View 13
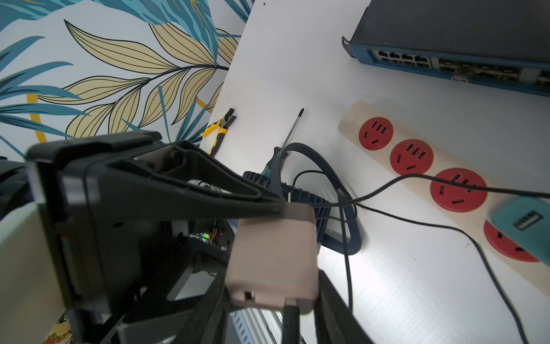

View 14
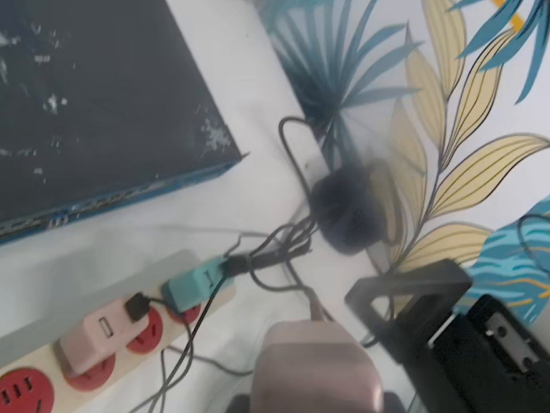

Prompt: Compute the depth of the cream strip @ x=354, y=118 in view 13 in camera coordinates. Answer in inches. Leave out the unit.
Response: 9.8

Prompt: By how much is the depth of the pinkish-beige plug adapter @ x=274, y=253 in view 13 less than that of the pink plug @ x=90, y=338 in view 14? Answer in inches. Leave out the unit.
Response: 6.6

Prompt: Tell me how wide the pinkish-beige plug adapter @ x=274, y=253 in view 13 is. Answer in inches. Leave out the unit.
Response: 1.5

